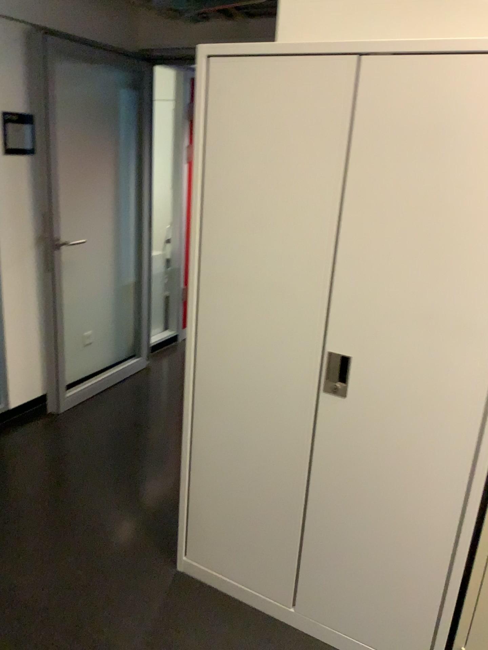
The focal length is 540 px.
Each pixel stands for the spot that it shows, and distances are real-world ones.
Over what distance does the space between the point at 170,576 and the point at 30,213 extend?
6.64ft

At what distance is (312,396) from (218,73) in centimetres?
102

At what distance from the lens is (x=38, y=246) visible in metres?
3.05

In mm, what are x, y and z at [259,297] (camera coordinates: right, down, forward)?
(51, -66, 1714)

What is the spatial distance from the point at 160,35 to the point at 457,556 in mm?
3322

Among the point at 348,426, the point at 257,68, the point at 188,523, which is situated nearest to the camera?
the point at 257,68

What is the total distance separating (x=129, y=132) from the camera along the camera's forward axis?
3.56 meters

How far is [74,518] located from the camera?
2355mm

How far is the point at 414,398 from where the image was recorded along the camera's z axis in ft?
5.01

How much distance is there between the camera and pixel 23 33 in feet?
8.78

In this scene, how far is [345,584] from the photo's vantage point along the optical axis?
1.80 meters

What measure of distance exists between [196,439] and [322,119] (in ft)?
3.80

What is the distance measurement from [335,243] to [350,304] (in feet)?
0.59

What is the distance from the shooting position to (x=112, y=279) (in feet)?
12.2

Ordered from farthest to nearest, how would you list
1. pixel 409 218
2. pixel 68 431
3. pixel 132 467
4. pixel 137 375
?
pixel 137 375, pixel 68 431, pixel 132 467, pixel 409 218

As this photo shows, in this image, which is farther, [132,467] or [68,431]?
[68,431]

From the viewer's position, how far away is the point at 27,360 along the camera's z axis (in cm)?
321

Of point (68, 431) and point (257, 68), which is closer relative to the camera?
point (257, 68)

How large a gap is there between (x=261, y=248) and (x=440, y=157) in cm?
57

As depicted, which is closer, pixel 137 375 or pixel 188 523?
pixel 188 523

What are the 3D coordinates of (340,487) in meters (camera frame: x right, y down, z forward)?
(0.31, 0.54, 1.72)

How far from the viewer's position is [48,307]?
10.3 feet

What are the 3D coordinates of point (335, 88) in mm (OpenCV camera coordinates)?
(246, -610, 1443)
